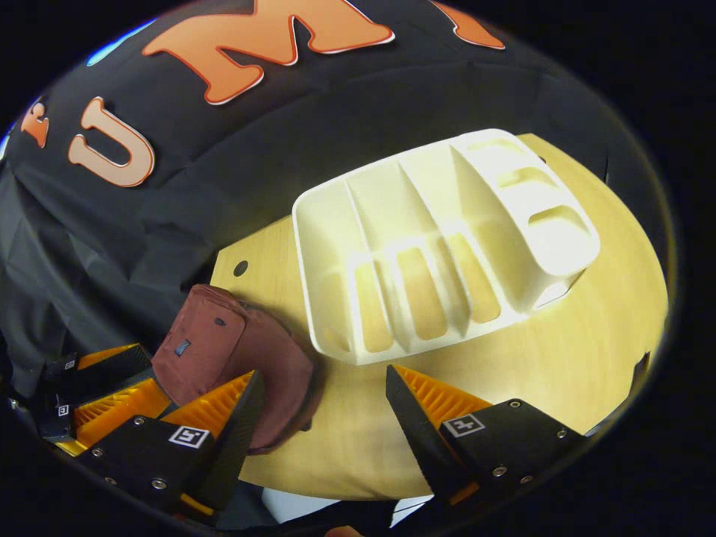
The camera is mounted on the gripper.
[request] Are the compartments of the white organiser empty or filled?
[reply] The compartments of the white organiser are empty.
[request] distance the point at (498, 158) and the white slotted bookshelf at pixel (439, 238)
Answer in inches. Leave out the unit.
[reply] 7.4
[request] depth from camera for the white slotted bookshelf at pixel (439, 238)
Answer in inches. Leave out the unit.
[reply] 15.2
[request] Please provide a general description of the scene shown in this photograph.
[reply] A wide-angle view shows a light wooden table bearing a white divided plastic organiser and a small maroon bag. Black and orange gripper fingers extend into the view from the lower edge. Behind the table hangs dark fabric bearing large orange letters.
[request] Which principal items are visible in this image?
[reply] White divided organiser, maroon bag, wooden table, gripper fingers, black lettered cloth
[request] what is distance of the maroon schoolbag at pixel (222, 350) to the camera
Answer in inches. Leave out the unit.
[reply] 13.1
